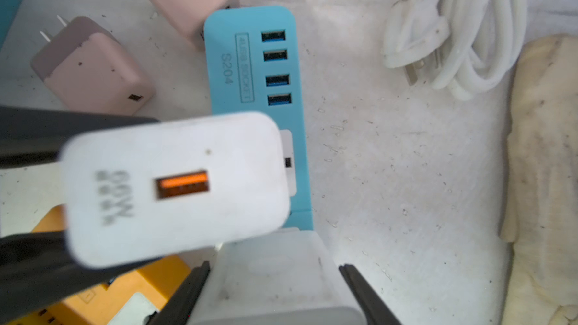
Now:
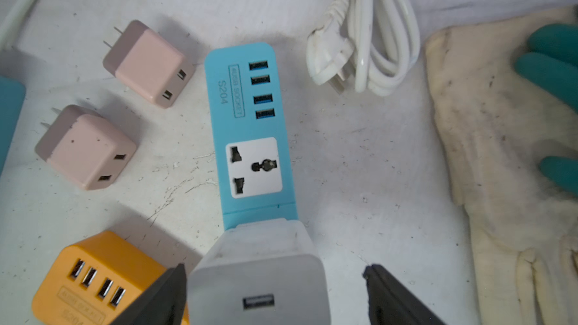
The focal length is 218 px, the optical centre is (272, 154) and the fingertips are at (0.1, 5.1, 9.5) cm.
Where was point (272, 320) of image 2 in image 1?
out of view
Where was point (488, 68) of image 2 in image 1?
out of view
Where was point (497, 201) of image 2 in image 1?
[554, 248]
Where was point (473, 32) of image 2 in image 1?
out of view
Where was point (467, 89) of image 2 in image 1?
[555, 115]
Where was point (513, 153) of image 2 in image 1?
out of view
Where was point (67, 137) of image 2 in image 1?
[74, 57]
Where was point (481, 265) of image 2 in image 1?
[515, 311]
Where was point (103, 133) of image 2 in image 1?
[119, 62]
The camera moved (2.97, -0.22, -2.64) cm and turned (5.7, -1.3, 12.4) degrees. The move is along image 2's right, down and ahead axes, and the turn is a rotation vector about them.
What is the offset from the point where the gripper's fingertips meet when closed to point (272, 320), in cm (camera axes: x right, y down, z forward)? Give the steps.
Same point in image 1: out of view, so can't triangulate
Depth: about 8.5 cm
Right of the camera: about 0.0 cm
Down from the camera: about 6.1 cm
Offset = (right, down, depth) - fingertips = (0.0, 6.1, 8.5) - (0.1, 5.1, 9.5) = (-0.1, 1.0, -1.0) cm
Between the fingers? yes
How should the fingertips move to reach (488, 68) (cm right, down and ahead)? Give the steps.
Same point in image 1: out of view, so can't triangulate
Depth: about 16.9 cm
Right of the camera: about 16.8 cm
Down from the camera: about -6.2 cm
Offset = (right, down, depth) - fingertips = (16.8, -6.2, 16.9) - (0.1, 5.1, 9.5) = (16.7, -11.3, 7.4) cm
Between the fingers? no
